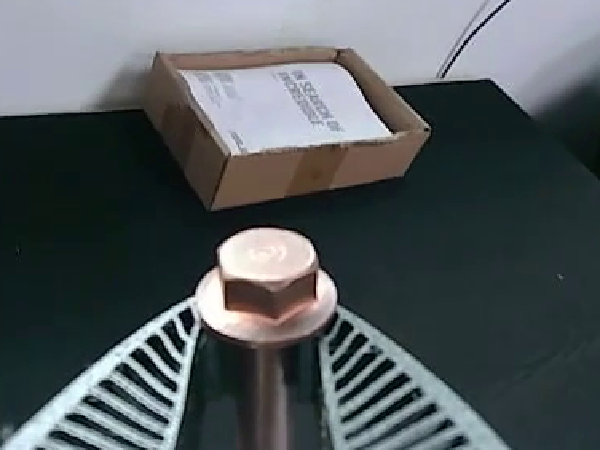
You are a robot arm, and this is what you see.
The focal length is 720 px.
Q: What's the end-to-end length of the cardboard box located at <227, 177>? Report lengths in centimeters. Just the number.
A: 20.3
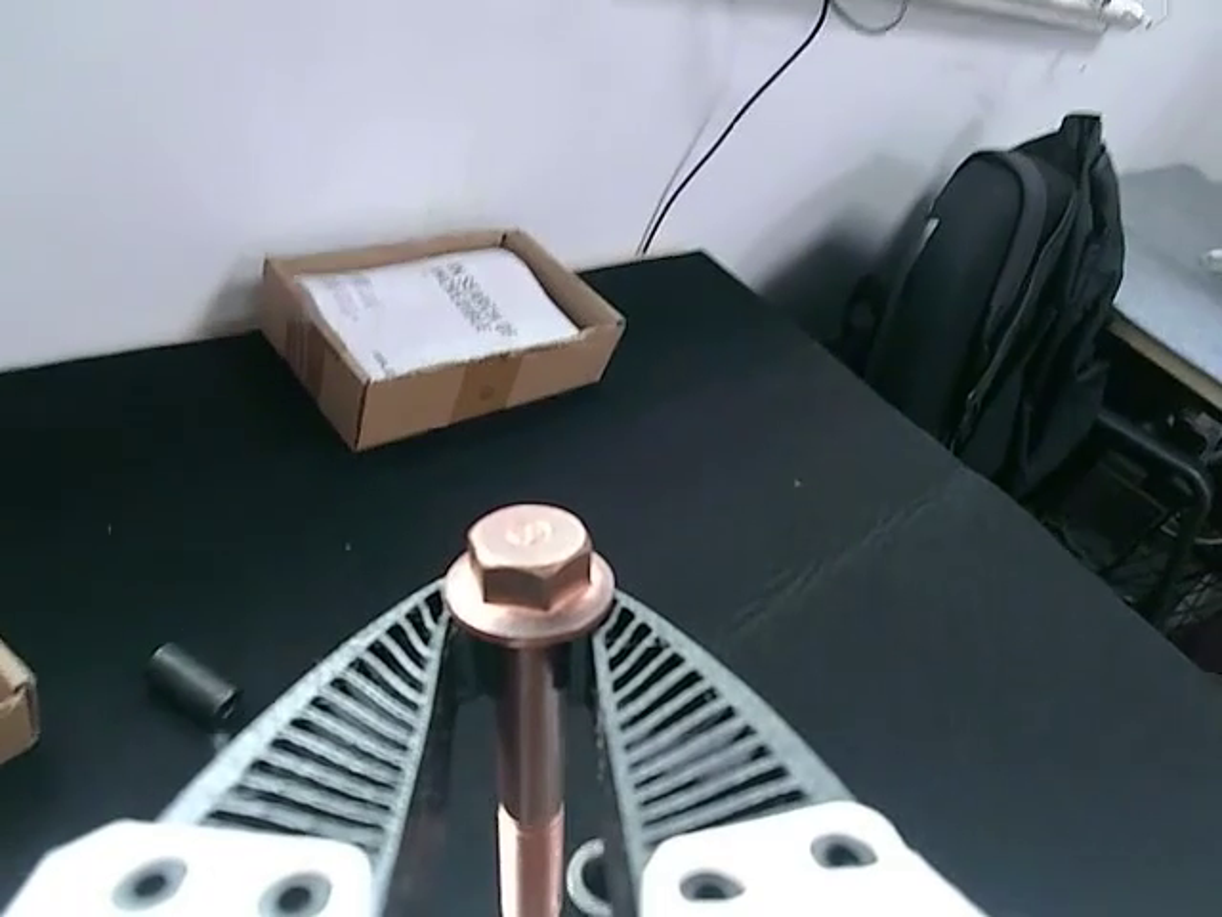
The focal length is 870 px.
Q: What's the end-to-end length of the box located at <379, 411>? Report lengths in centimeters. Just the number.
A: 20.2
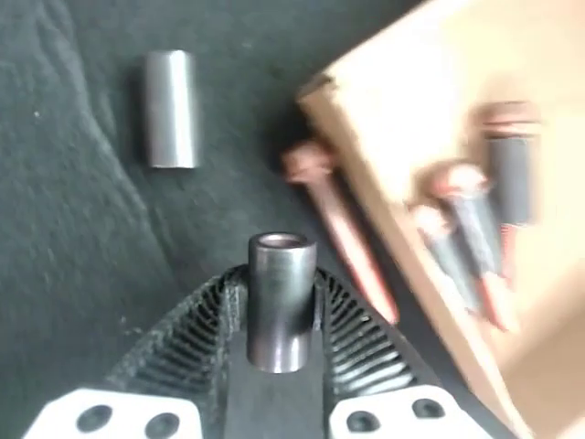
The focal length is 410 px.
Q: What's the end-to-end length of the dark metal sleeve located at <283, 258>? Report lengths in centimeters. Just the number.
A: 4.1
